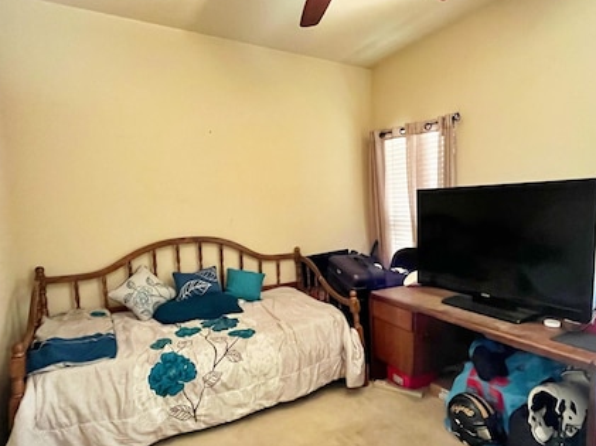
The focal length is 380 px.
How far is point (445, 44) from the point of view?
287 cm

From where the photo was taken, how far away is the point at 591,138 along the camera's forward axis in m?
2.02

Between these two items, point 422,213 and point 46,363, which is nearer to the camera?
point 46,363

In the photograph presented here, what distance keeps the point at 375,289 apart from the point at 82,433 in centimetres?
193

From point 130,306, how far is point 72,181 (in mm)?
916

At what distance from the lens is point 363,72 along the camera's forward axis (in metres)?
3.72

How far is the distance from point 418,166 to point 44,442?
9.61 ft

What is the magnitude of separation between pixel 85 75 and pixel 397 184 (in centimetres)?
246

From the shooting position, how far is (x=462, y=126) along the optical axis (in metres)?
2.75

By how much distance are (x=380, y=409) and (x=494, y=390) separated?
699 mm

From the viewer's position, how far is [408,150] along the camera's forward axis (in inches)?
126

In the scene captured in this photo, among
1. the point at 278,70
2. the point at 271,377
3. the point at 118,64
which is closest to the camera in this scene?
the point at 271,377

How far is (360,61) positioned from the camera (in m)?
3.57

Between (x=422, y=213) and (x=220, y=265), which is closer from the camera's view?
(x=422, y=213)

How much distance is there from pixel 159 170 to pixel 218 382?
1.62 m

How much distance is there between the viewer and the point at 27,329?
2270 mm

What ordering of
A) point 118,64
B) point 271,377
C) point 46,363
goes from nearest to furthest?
1. point 46,363
2. point 271,377
3. point 118,64

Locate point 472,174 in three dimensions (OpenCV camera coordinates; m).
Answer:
(1.24, -0.33, 2.69)

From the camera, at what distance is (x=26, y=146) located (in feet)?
8.39

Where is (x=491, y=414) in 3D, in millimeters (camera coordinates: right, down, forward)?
(989, 975, 1828)

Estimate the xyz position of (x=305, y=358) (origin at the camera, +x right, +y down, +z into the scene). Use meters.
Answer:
(0.05, 0.85, 2.31)

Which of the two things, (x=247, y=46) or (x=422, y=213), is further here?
(x=247, y=46)

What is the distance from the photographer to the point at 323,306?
2663 mm
